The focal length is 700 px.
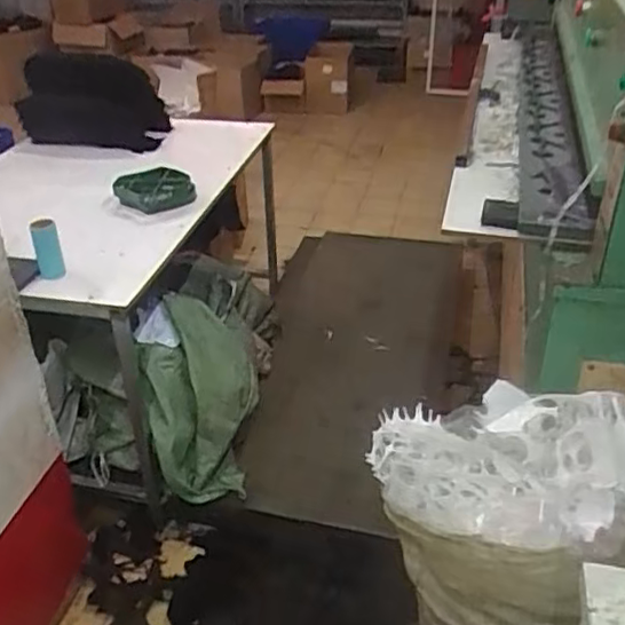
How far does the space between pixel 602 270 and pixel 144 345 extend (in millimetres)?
1228

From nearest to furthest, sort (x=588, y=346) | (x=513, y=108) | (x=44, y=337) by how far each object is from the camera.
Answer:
(x=588, y=346) < (x=513, y=108) < (x=44, y=337)

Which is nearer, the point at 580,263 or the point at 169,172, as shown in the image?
the point at 580,263

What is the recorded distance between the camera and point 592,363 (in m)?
1.244

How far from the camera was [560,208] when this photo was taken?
1.226 m

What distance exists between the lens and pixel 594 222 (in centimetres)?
119.9

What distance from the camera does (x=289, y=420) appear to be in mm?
2189

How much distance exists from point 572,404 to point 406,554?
366 millimetres

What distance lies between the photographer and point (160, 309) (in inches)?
78.67

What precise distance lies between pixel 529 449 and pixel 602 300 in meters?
0.283

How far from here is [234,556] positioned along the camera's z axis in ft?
6.245

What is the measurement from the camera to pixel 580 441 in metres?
1.054

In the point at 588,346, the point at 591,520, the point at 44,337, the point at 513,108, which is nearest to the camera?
the point at 591,520

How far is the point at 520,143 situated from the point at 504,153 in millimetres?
57

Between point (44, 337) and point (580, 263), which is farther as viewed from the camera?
point (44, 337)

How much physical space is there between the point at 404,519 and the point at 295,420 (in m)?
1.121

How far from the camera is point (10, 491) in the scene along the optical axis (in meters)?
1.410

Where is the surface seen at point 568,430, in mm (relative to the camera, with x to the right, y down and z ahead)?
(383, 177, 1069)

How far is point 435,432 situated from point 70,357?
1.130m

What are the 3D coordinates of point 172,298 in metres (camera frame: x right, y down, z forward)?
(-0.407, -0.042, 2.026)

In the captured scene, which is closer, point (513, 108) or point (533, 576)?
point (533, 576)

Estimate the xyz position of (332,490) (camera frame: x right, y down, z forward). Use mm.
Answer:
(55, 492, 1959)

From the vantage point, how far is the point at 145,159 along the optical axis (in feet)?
8.066
